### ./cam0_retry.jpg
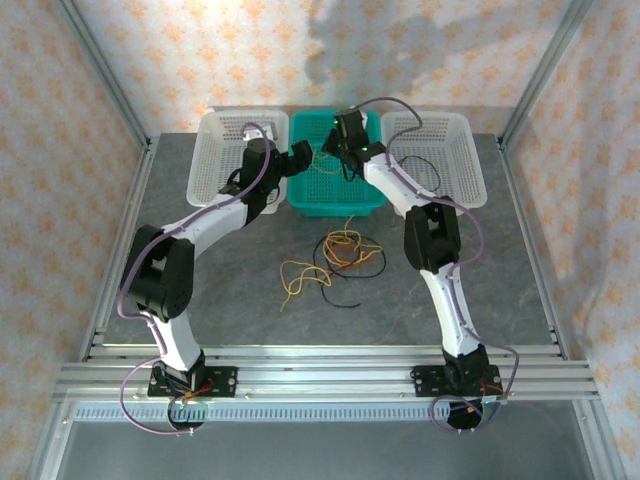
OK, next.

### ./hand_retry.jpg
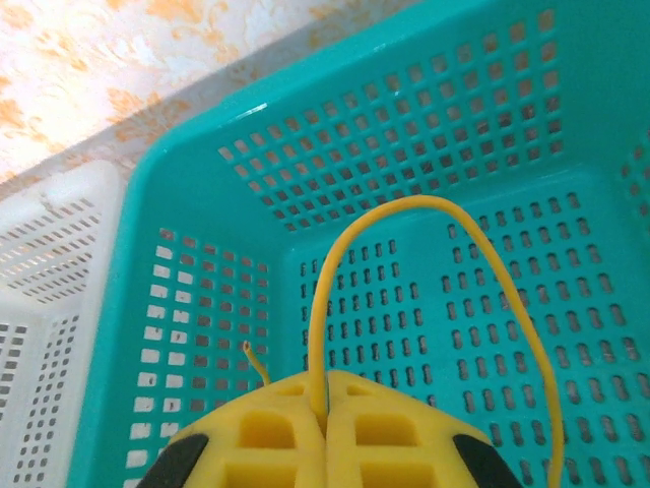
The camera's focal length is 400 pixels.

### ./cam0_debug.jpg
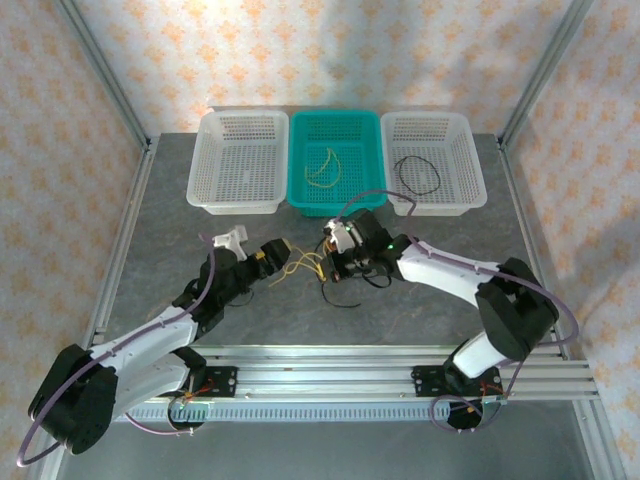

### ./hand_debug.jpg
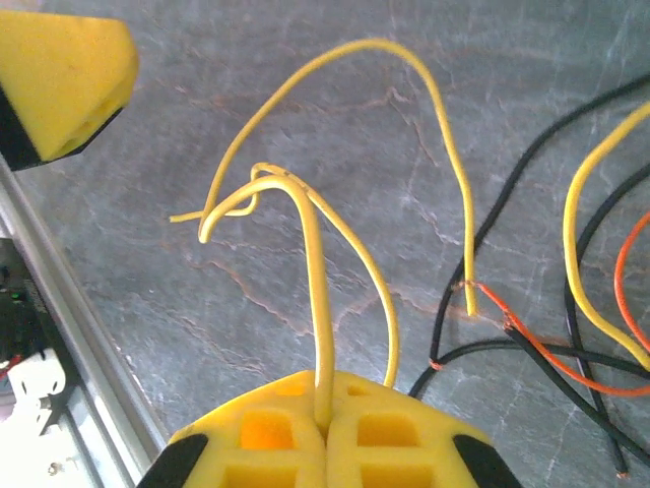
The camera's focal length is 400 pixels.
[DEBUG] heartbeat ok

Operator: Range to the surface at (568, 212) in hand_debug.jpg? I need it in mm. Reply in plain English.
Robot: The distance from the camera to the surface at (568, 212) in hand_debug.jpg is 143 millimeters.
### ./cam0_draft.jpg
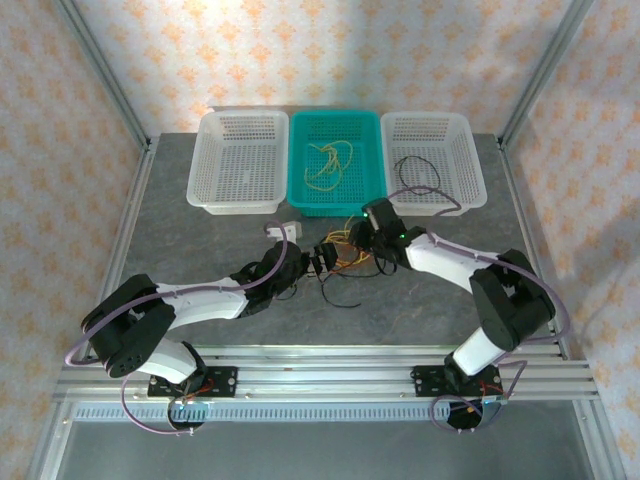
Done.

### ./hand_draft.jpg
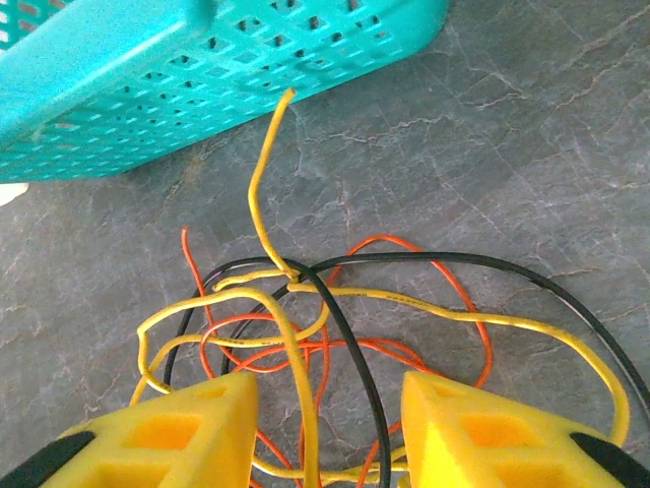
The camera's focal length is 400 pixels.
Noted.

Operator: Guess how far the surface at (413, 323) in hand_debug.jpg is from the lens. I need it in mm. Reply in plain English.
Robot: The surface at (413, 323) in hand_debug.jpg lies at roughly 173 millimeters from the camera.
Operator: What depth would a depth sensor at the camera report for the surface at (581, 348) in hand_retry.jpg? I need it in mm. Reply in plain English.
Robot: In camera coordinates, the surface at (581, 348) in hand_retry.jpg has a depth of 181 millimeters.
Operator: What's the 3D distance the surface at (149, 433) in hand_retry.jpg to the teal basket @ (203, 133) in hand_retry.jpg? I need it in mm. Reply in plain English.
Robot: Between the surface at (149, 433) in hand_retry.jpg and the teal basket @ (203, 133) in hand_retry.jpg, the distance is 143 millimeters.
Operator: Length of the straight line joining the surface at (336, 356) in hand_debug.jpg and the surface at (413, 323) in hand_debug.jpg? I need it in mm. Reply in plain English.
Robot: The distance of the surface at (336, 356) in hand_debug.jpg from the surface at (413, 323) in hand_debug.jpg is about 42 millimeters.
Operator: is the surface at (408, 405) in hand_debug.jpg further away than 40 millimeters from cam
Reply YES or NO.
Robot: YES
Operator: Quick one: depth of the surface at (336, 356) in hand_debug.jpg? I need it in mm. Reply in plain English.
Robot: The scene depth at the surface at (336, 356) in hand_debug.jpg is 191 millimeters.
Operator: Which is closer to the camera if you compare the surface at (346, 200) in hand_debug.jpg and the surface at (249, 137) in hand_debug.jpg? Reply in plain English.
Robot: Looking at the surface at (346, 200) in hand_debug.jpg and the surface at (249, 137) in hand_debug.jpg, the camera sits closer to the surface at (346, 200) in hand_debug.jpg.
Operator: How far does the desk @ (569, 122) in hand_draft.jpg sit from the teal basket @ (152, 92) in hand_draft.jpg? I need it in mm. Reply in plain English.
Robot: The segment joining the teal basket @ (152, 92) in hand_draft.jpg and the desk @ (569, 122) in hand_draft.jpg has a length of 129 millimeters.
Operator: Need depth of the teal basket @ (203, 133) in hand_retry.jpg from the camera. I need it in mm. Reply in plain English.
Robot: The camera is separated from the teal basket @ (203, 133) in hand_retry.jpg by 203 millimeters.
